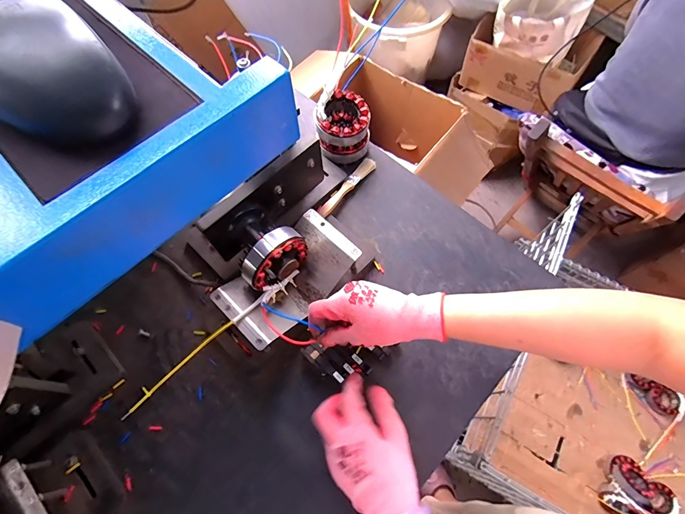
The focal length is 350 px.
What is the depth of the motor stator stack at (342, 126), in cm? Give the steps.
Edge pixels: (340, 89), (340, 164)
Actual size parallel to the image plane ≈ 12.5 cm
Size in pixels = 164 - 89 = 75 px
Depth = focal length × actual size / size in pixels = 350 × 12.5 / 75 = 58.3 cm
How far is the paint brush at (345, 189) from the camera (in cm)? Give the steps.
Edge pixels: (373, 160), (319, 214)
Actual size parallel to the image plane ≈ 12.5 cm
Size in pixels = √((373 - 319)² + (214 - 160)²) = 76 px
Depth = focal length × actual size / size in pixels = 350 × 12.5 / 76 = 57.6 cm
